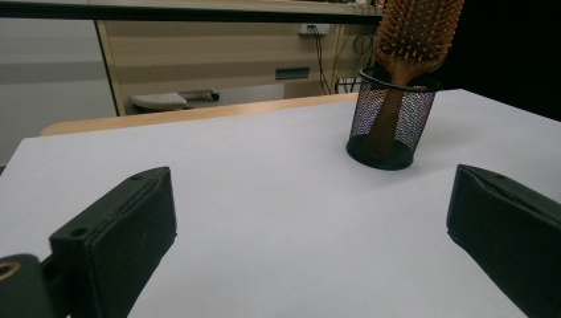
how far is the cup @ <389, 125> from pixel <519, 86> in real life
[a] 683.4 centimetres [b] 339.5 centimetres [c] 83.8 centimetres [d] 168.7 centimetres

[c] 83.8 centimetres

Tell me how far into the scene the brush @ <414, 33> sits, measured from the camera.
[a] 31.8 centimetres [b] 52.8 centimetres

[a] 31.8 centimetres

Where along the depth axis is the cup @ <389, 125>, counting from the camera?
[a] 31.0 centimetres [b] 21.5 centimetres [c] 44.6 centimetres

[a] 31.0 centimetres

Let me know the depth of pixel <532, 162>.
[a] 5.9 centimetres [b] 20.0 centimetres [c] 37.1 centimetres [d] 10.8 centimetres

[c] 37.1 centimetres

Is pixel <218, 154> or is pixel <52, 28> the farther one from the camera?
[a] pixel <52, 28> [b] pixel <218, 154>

[a] pixel <52, 28>

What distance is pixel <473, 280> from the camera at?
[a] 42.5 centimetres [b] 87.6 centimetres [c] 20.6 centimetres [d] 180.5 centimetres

[c] 20.6 centimetres

